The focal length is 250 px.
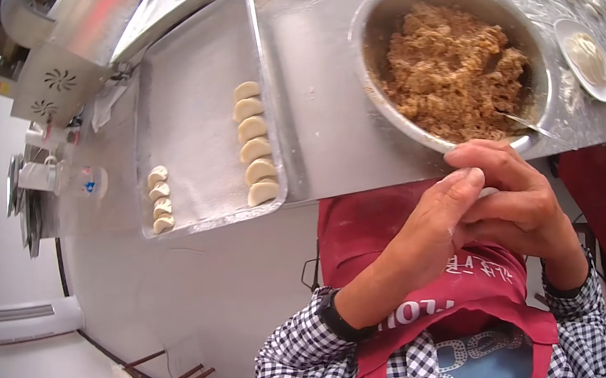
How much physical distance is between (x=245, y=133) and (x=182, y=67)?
27.6cm

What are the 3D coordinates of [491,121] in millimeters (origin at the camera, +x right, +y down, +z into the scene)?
(244, -88, 255)

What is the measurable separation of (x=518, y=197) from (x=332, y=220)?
0.31 metres

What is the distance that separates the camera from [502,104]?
245 millimetres

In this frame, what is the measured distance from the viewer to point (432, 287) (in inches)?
9.84

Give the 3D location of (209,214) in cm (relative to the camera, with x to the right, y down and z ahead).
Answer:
(-16.4, 4.5, 42.0)

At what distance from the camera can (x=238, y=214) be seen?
349mm

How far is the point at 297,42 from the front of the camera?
395 mm

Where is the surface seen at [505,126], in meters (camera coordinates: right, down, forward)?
(0.266, -0.082, 0.248)

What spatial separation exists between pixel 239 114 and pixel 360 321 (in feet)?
1.11

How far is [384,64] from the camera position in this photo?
31.6cm

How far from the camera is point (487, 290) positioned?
223 mm

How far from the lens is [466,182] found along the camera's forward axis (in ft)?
0.51

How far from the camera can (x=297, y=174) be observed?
0.42 meters

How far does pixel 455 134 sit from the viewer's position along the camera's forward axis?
0.863 ft
